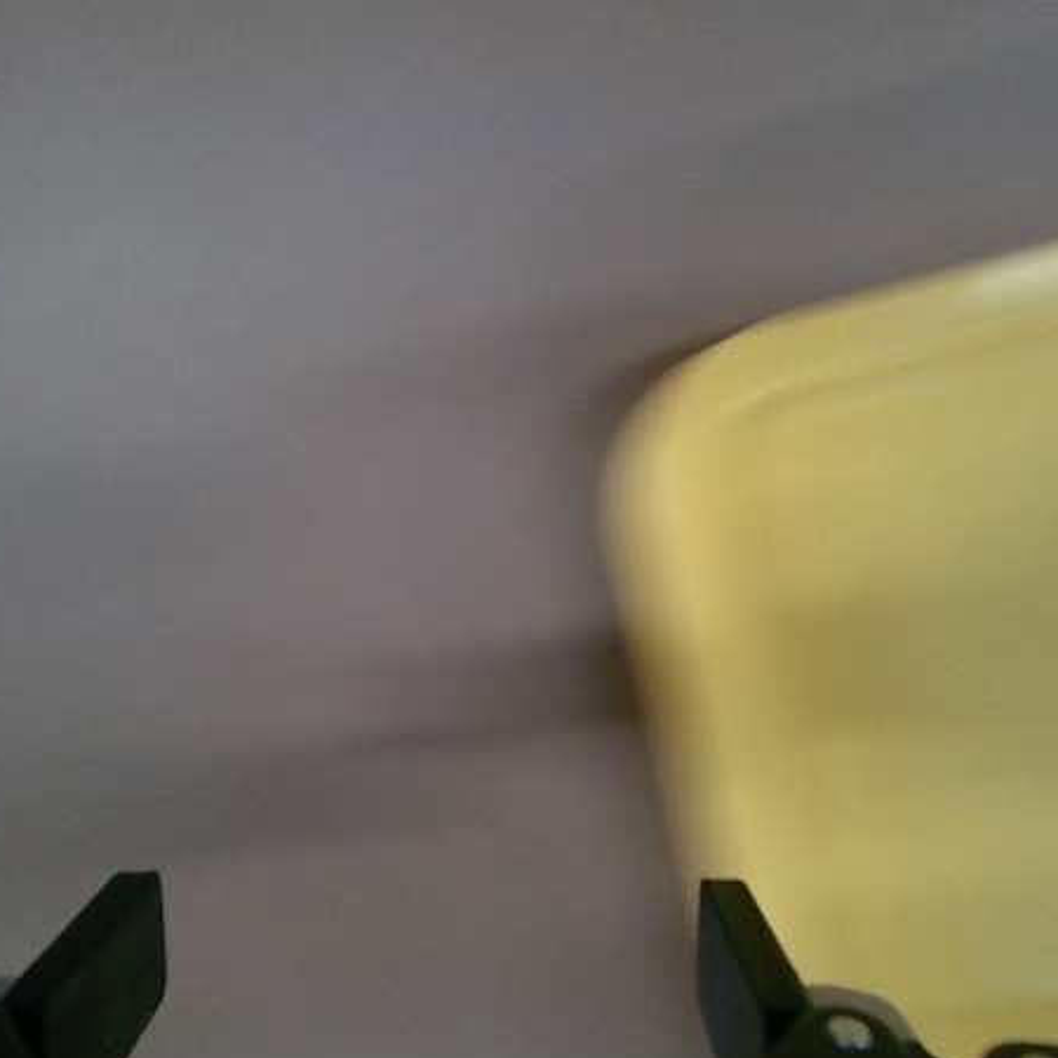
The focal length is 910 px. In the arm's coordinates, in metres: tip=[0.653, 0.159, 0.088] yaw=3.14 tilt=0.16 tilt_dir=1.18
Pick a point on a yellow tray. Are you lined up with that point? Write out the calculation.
Yellow tray: pixel (929, 518)
Spot straight below the gripper: (476, 704)
Gap right in the picture: about 0.115 m
Gap up in the picture: about 0.051 m
Picture right, in the arm's axes = (cos(yaw), sin(yaw)) = (cos(3.14), sin(3.14)) = (-1.000, 0.002)
Picture up, in the arm's axes = (-sin(yaw), cos(yaw)) = (-0.002, -1.000)
Move = gap right * picture right + gap up * picture up = 0.115 * (-1.000, 0.002) + 0.051 * (-0.002, -1.000) = (-0.115, -0.051) m
Target = tip + move = (0.653, 0.159) + (-0.115, -0.051) = (0.538, 0.108) m
Length of the move = sqrt((-0.115)^2 + (-0.051)^2) = 0.126 m
Lined up (within 0.02 m)? 0.126 >= 0.02, so no
